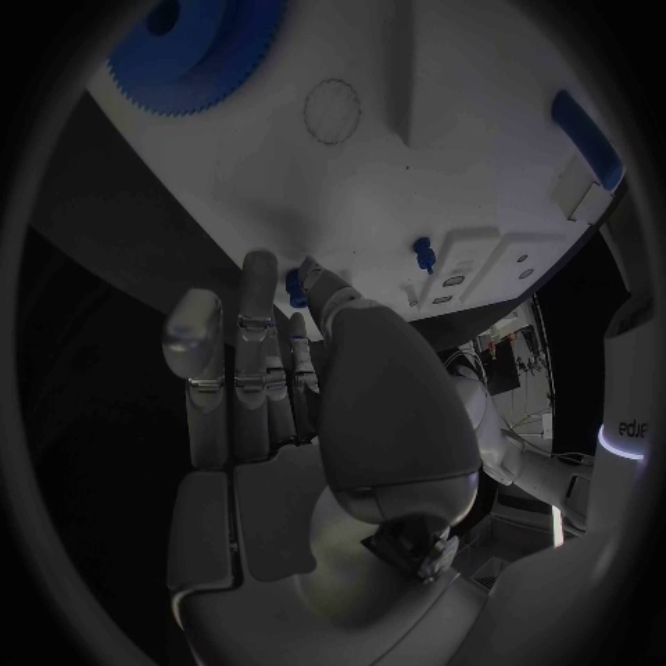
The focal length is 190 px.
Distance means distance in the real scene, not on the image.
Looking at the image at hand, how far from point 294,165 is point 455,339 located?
1.716ft

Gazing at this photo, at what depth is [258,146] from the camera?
61 millimetres

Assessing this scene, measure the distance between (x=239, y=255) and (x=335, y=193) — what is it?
0.073 meters

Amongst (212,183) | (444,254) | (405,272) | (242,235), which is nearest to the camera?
(212,183)

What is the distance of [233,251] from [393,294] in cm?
15.8

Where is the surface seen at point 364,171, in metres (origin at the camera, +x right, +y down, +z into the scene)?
(0.018, -0.065, 0.078)

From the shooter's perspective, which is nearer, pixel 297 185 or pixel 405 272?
pixel 297 185

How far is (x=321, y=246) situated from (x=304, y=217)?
0.025 m

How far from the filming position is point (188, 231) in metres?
0.091

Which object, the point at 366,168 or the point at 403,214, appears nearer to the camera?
the point at 366,168

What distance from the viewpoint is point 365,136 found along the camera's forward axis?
6.3 centimetres

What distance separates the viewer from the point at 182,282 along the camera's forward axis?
0.128 m

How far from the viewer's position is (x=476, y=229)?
0.110 meters

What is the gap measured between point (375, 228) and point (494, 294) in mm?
233

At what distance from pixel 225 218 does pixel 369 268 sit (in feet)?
0.367

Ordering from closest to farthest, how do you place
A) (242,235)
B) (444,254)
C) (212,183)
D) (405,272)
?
(212,183)
(242,235)
(444,254)
(405,272)

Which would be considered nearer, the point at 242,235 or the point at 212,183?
the point at 212,183

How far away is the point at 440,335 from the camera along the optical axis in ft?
1.236

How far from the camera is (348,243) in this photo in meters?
0.122

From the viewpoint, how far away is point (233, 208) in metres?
0.085

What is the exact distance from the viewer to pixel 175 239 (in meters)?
0.092

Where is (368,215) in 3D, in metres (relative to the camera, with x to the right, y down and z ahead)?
(0.024, -0.057, 0.103)

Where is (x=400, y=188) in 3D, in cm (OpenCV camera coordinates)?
(4.0, -6.5, 8.7)
